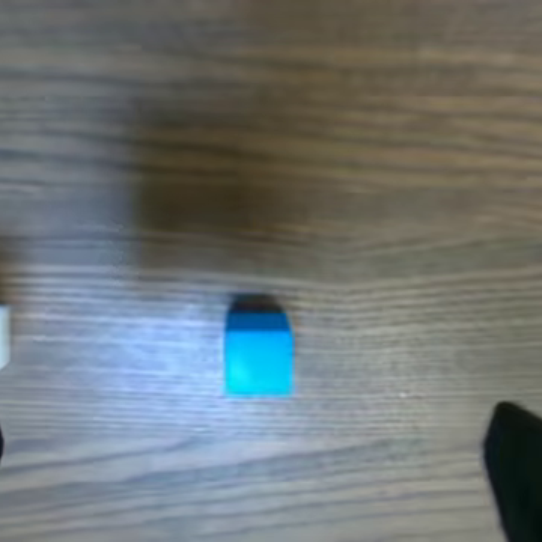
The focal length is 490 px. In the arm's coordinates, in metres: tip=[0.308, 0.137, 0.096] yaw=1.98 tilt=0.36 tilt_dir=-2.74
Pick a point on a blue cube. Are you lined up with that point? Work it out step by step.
Blue cube: at (258, 357)
Where the gripper would land: (238, 324)
Offset right in the picture ≈ 0.008 m
Offset up in the picture ≈ -0.011 m
Picture right, in the arm's axes = (cos(yaw), sin(yaw)) = (cos(1.98), sin(1.98)) = (-0.398, 0.917)
Picture up, in the arm's axes = (-sin(yaw), cos(yaw)) = (-0.917, -0.398)
Move = offset right × picture right + offset up × picture up = 0.008 × (-0.398, 0.917) + (-0.011) × (-0.917, -0.398) = (0.007, 0.012) m
Target = tip + move = (0.308, 0.137) + (0.007, 0.012) = (0.315, 0.149) m
Length of the move = √(0.007² + 0.012²) = 0.014 m
Lined up (within 0.02 m)? 0.014 < 0.02, so yes
